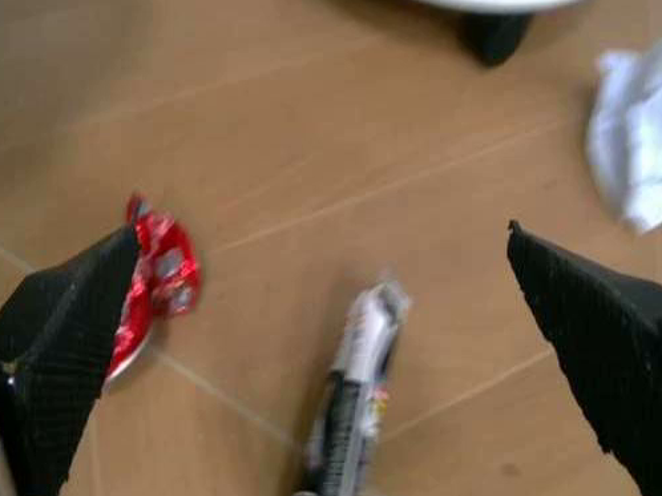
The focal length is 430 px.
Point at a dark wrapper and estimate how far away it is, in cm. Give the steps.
Location: (347, 400)
Opposite edges: (325, 394), (382, 410)
Apparent size = √((382 - 325)² + (410 - 394)²) = 59 px
True size ≈ 3.6 cm
Distance from the camera = focal length · true size / apparent size = 430 · 3.6 / 59 = 26.2 cm
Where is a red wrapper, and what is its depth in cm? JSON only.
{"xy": [158, 270], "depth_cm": 29.4}
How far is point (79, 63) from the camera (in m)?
0.440
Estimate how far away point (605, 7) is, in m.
0.485
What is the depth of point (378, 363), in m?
0.274
